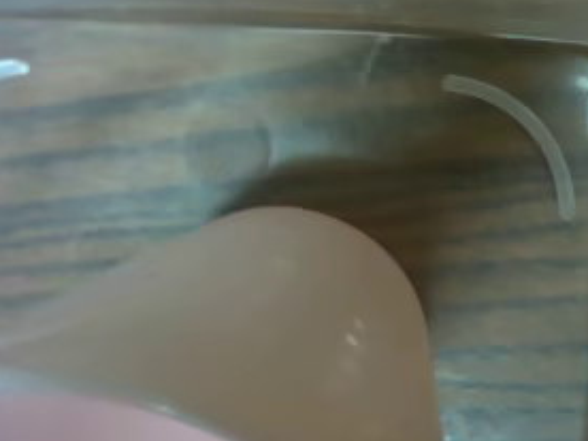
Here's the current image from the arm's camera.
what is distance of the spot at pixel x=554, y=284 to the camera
Roughly 0.137 m from the viewpoint.

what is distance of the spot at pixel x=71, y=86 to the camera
Roughly 0.159 m from the viewpoint.

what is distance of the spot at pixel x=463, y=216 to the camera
Roughly 0.141 m from the viewpoint.

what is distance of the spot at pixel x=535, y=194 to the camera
Roughly 0.135 m from the viewpoint.

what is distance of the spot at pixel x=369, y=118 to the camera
Roughly 0.142 m from the viewpoint.

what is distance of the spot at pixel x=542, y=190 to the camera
Roughly 0.135 m from the viewpoint.

